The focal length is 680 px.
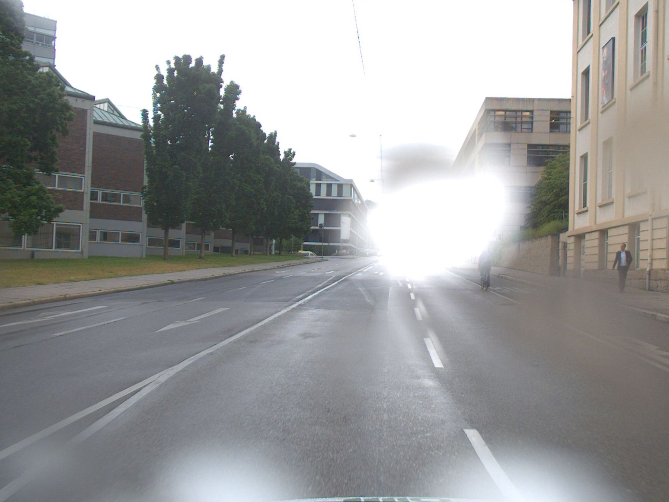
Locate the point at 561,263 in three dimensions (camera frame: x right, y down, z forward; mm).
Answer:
(14763, 801, 43292)

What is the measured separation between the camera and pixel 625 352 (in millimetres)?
10653

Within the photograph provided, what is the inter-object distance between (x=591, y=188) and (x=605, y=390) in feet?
103

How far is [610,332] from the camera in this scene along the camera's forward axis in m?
13.5

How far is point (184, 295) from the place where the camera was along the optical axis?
2160 centimetres

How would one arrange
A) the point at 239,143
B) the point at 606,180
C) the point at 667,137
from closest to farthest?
the point at 667,137
the point at 606,180
the point at 239,143

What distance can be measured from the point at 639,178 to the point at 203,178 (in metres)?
36.3

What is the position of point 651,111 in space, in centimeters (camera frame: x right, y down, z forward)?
(1342, -562, 2809)

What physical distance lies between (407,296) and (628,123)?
16.4m

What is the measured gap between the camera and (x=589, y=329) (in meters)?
13.9

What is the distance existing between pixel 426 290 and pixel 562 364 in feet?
51.9

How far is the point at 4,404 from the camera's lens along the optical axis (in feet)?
22.4

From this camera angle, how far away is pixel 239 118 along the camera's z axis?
58152mm

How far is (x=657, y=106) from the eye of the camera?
27099 mm

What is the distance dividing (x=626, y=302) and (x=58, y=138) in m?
29.7

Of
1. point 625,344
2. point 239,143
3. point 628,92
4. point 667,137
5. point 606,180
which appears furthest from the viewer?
point 239,143

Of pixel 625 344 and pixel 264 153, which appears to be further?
pixel 264 153

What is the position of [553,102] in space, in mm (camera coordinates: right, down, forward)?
(24330, -15702, 74078)

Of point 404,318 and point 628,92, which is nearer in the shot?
point 404,318

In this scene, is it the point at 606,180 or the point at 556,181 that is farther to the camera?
the point at 556,181

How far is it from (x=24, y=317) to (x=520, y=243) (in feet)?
149

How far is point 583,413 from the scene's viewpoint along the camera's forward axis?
253 inches

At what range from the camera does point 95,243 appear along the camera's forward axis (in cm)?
5099
